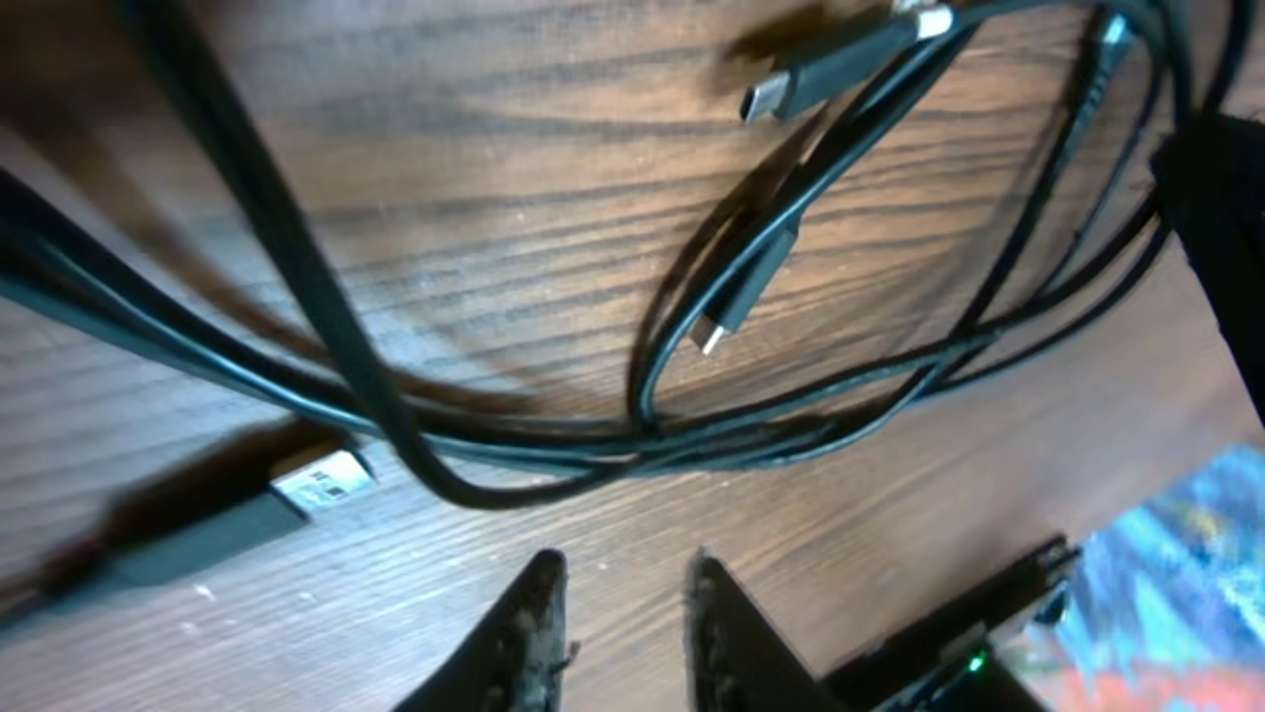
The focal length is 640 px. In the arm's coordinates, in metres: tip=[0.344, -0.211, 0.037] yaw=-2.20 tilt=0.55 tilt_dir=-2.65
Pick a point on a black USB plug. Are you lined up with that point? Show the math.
Black USB plug: at (827, 66)
Where the gripper would land: (514, 394)
Offset right in the picture ≈ 0.058 m
Offset up in the picture ≈ 0.057 m
Picture right, in the arm's axes = (cos(yaw), sin(yaw)) = (cos(-2.20), sin(-2.20)) = (-0.589, -0.808)
Picture up, in the arm's axes = (-sin(yaw), cos(yaw)) = (0.808, -0.589)
Move = offset right × picture right + offset up × picture up = 0.058 × (-0.589, -0.808) + 0.057 × (0.808, -0.589) = (0.012, -0.080) m
New position = tip + move = (0.344, -0.211) + (0.012, -0.080) = (0.356, -0.291) m
Length of the move = √(0.012² + (-0.080)²) = 0.081 m
Lined up (within 0.02 m)? 0.081 ≥ 0.02, so no
